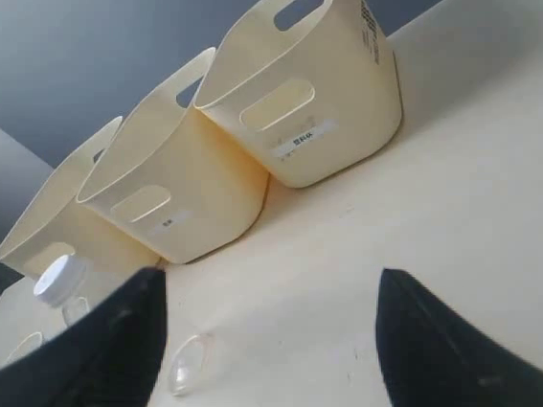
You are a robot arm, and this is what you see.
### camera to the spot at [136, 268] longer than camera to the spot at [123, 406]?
Yes.

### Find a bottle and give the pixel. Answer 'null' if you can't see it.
[56, 277]

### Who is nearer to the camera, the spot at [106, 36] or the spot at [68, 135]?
The spot at [106, 36].

